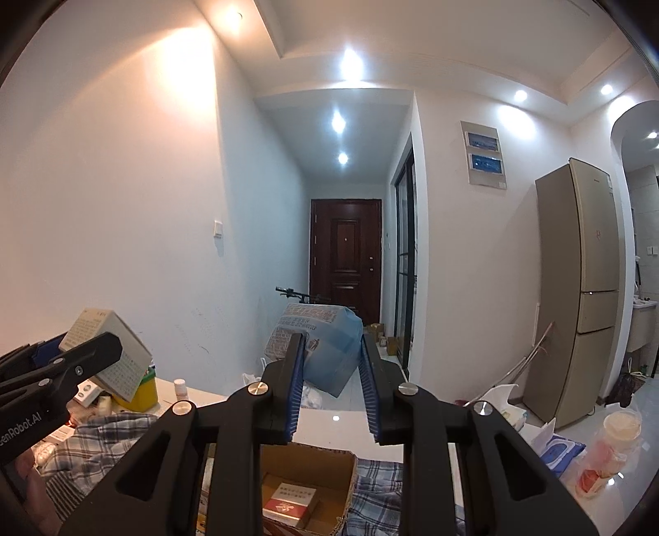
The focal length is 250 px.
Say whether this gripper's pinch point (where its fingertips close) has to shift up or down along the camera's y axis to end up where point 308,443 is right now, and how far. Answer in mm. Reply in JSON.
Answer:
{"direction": "down", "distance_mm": 285}

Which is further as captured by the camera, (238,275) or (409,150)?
(409,150)

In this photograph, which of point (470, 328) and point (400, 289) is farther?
point (400, 289)

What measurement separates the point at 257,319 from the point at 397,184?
237.7cm

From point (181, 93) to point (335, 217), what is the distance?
347.8 cm

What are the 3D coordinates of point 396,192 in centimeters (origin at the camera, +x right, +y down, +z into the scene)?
(89.9, -109.8, 314.9)

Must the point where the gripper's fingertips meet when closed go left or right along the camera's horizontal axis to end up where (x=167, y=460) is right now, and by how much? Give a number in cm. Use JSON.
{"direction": "left", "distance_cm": 4.4}

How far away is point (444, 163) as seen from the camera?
4.737 ft

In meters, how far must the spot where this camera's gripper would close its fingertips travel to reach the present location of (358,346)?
0.02

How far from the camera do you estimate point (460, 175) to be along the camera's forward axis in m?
1.43

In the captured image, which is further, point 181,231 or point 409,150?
point 409,150

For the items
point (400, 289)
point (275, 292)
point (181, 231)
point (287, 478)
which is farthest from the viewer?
point (400, 289)

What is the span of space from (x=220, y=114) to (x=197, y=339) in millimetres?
1311

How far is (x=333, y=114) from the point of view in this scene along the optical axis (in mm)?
1962

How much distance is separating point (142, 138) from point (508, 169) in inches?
84.79

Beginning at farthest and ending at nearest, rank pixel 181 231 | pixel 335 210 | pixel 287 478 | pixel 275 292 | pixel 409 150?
pixel 335 210 > pixel 275 292 > pixel 409 150 > pixel 181 231 > pixel 287 478

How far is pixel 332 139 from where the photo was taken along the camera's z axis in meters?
2.50

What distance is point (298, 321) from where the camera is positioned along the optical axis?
0.392 ft

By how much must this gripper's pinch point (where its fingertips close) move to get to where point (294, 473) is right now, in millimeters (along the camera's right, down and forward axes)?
(-50, 250, 153)

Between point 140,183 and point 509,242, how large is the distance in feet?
6.81

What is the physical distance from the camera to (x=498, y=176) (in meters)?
1.39

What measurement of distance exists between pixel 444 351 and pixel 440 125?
1555mm

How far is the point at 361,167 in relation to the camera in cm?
329.7

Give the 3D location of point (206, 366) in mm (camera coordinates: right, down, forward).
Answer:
(-682, 508, 1238)

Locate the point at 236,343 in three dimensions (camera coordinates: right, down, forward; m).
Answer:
(-0.641, 0.470, 1.637)

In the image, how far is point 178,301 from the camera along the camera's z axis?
3.396 feet

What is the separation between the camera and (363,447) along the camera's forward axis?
39.7 cm
